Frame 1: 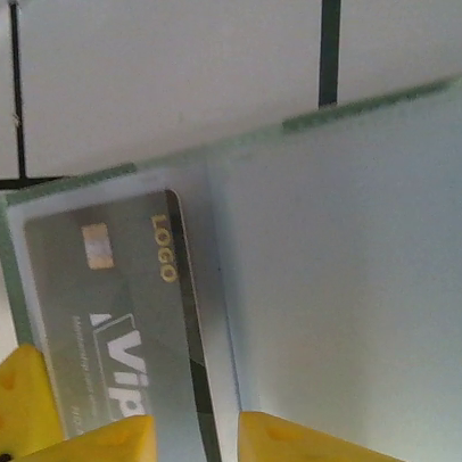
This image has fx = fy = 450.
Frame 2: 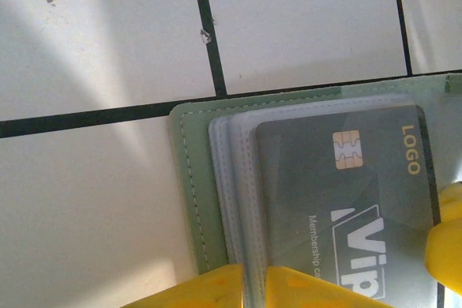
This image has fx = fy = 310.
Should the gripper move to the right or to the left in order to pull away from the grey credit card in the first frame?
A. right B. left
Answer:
A.
